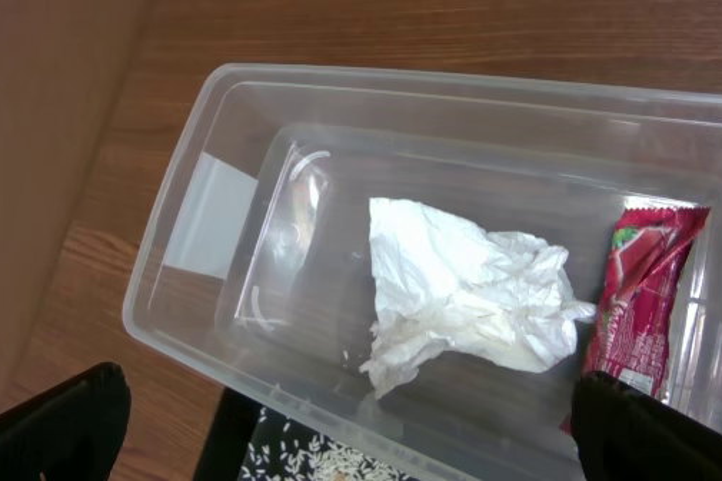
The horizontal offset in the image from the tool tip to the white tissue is 7 cm to the right.
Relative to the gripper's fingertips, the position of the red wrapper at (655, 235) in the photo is higher.
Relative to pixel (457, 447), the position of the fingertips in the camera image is higher.
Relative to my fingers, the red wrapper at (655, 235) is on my right.
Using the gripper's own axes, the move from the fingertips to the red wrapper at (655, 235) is 17 cm to the right, 4 cm down and 15 cm forward.
